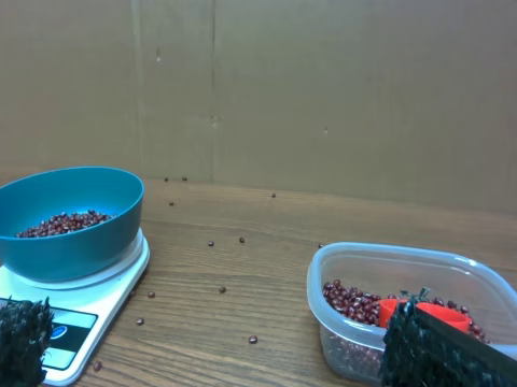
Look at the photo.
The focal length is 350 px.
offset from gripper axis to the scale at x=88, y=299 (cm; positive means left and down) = +13.0, +16.5
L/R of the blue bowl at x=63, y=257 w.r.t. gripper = left
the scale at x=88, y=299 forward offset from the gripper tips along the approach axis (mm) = 192
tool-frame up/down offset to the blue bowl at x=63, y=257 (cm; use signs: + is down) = +11.0
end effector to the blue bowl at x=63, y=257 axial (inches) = 7.3
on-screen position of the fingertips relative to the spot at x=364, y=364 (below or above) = above
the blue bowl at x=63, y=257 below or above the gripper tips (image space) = above
